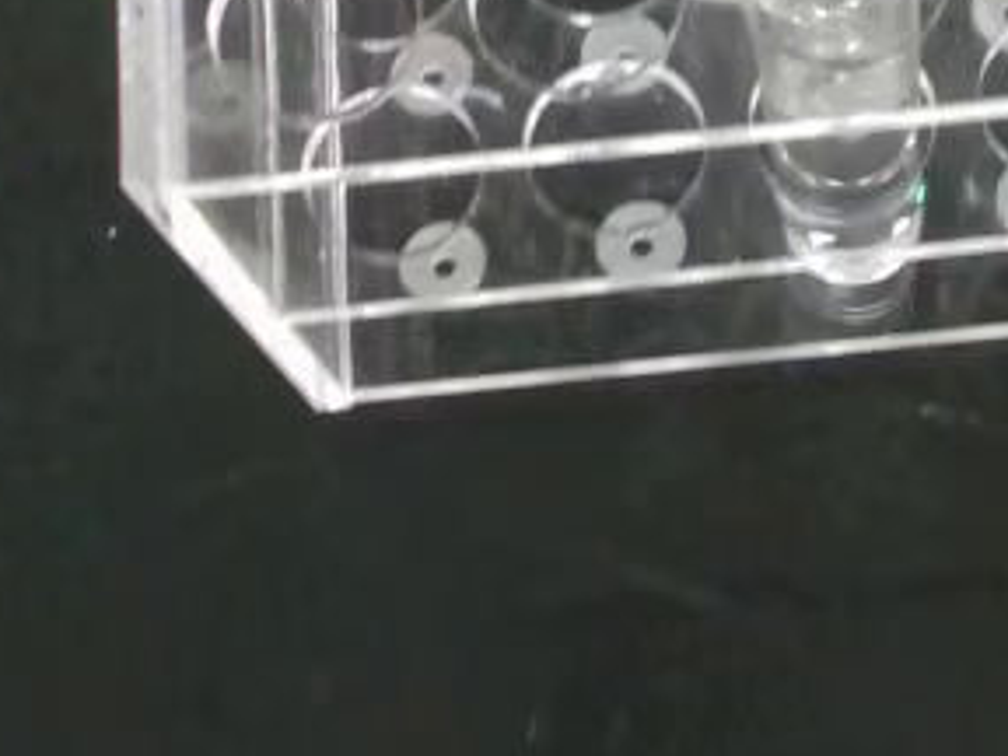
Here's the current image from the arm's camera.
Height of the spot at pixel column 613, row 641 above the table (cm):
0.0
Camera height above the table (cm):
24.2
